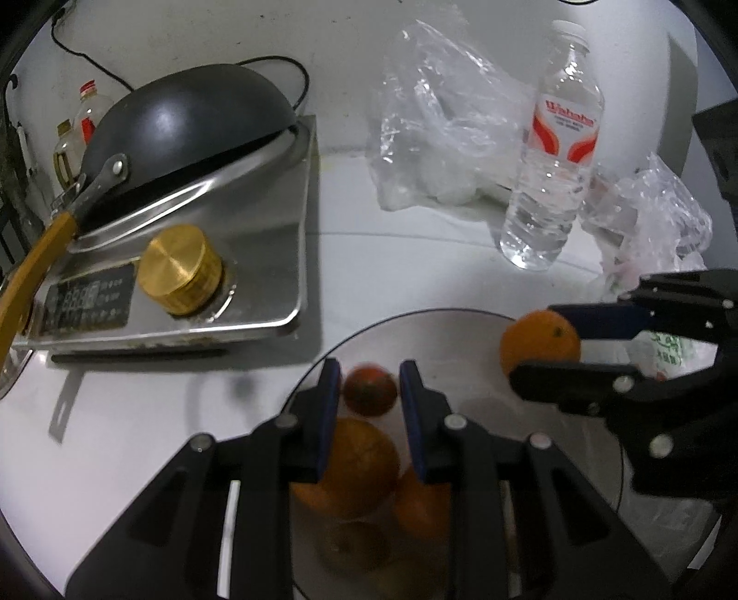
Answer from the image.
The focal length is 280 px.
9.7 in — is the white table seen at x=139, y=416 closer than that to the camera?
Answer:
Yes.
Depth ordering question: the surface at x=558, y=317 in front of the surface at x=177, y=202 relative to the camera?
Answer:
Yes.
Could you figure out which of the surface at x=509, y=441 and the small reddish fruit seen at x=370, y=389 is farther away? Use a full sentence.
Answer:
Checking the surface at x=509, y=441 against the small reddish fruit seen at x=370, y=389, the farther from the camera turns out to be the small reddish fruit seen at x=370, y=389.
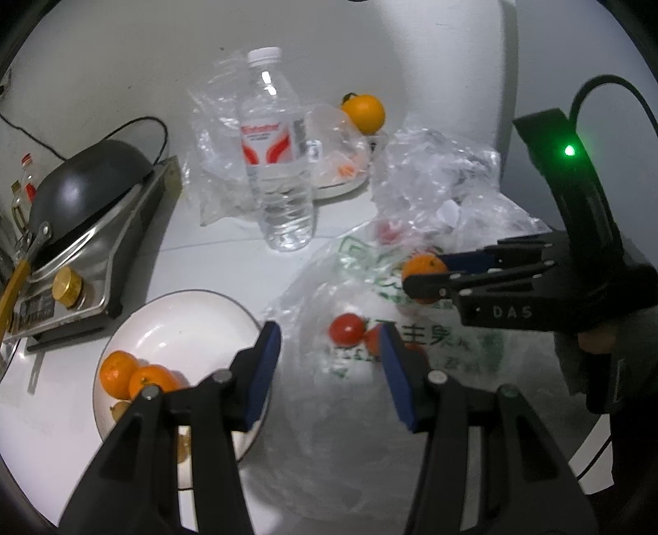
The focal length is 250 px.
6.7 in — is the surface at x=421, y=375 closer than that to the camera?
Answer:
Yes.
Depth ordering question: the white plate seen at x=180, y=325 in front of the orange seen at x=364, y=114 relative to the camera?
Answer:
Yes.
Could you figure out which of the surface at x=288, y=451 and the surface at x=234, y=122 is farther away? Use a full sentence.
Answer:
Checking the surface at x=288, y=451 against the surface at x=234, y=122, the farther from the camera turns out to be the surface at x=234, y=122.
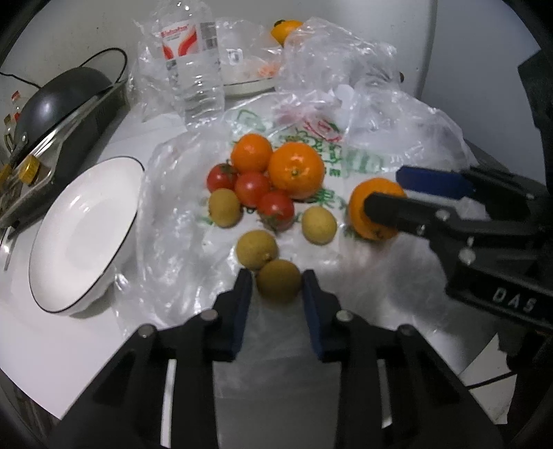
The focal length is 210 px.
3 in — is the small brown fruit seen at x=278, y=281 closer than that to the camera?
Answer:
No.
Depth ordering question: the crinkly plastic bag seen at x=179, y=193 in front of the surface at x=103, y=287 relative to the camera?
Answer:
No.
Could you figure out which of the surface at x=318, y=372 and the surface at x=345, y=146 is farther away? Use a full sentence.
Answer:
Checking the surface at x=318, y=372 against the surface at x=345, y=146, the farther from the camera turns out to be the surface at x=345, y=146.
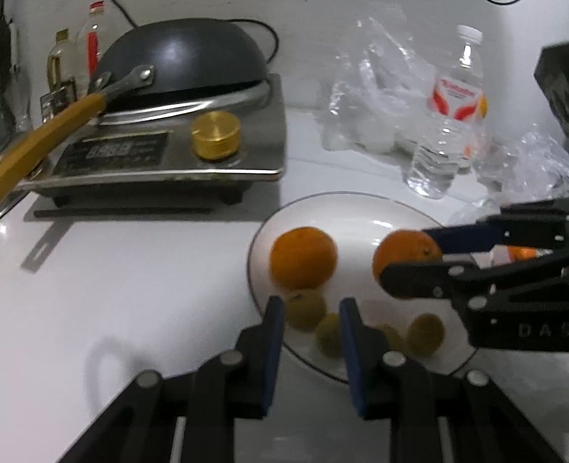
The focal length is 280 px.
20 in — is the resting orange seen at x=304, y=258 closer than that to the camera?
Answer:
Yes.
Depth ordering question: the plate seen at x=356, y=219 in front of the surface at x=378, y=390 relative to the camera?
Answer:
No.
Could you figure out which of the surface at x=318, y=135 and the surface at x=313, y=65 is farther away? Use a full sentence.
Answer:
Checking the surface at x=318, y=135 against the surface at x=313, y=65, the farther from the camera turns out to be the surface at x=313, y=65.
